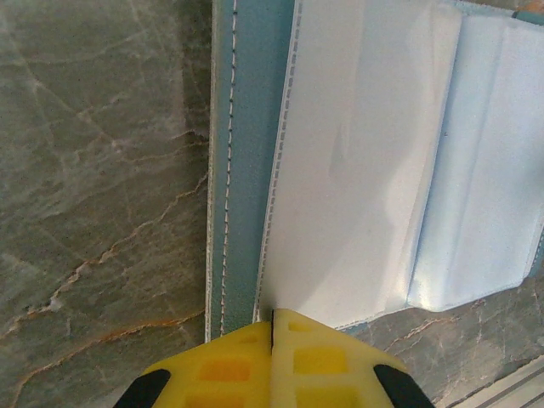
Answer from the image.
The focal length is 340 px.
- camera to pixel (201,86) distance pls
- 7.5 cm from the camera.
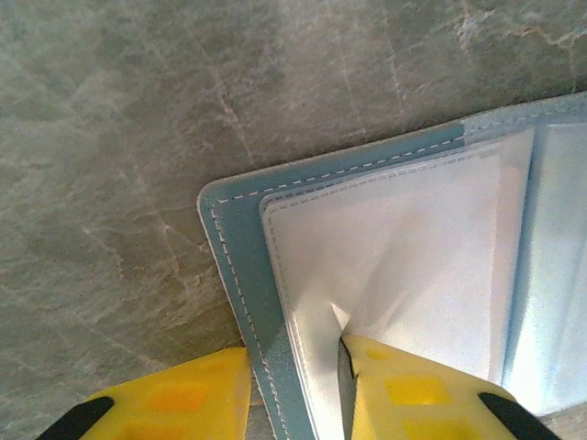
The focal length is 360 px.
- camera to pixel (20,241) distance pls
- 6.9 cm from the camera.
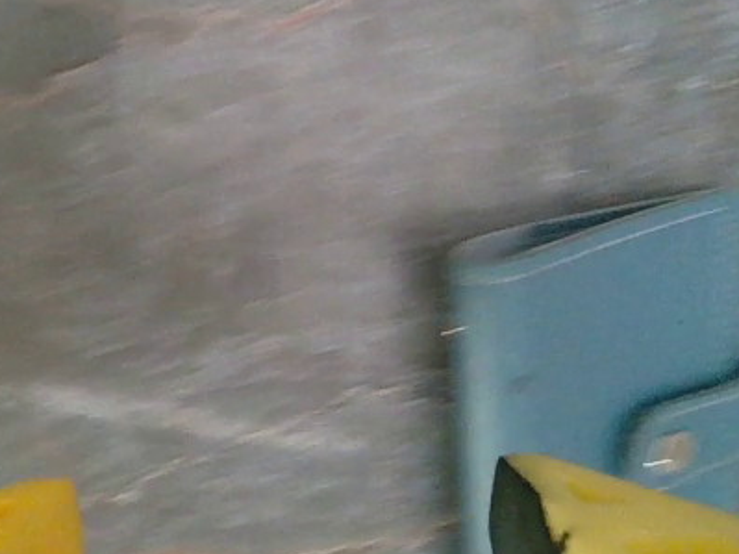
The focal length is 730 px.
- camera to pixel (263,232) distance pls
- 13.5 cm from the camera.
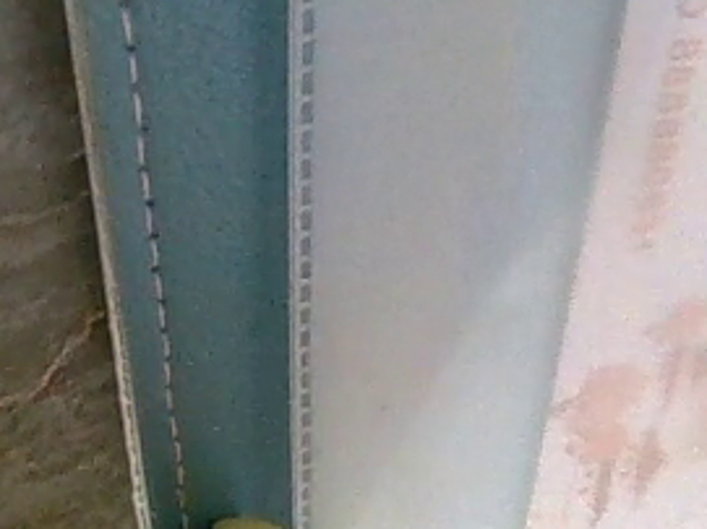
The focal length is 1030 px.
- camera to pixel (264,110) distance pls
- 7.3 cm from the camera.
